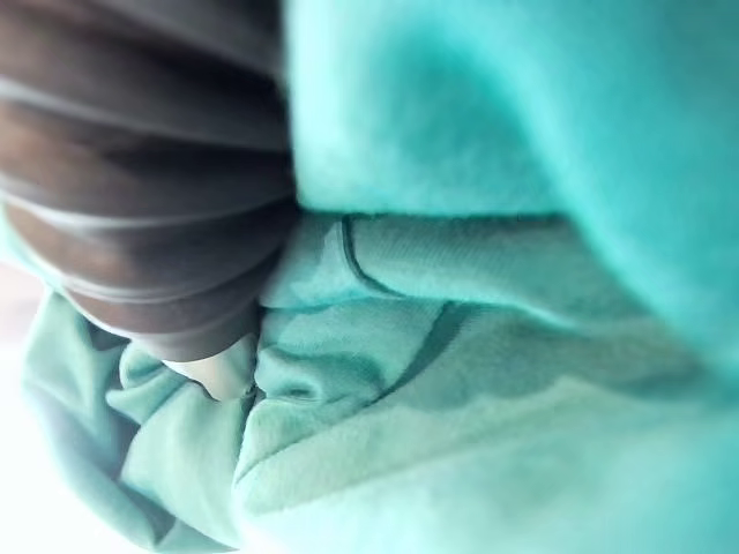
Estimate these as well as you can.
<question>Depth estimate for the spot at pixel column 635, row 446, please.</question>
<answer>Maybe 64 mm.</answer>
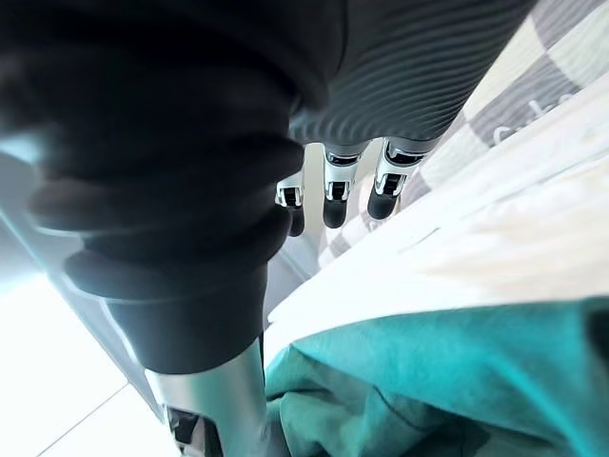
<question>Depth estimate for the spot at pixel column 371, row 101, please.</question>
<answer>Maybe 76 mm.</answer>
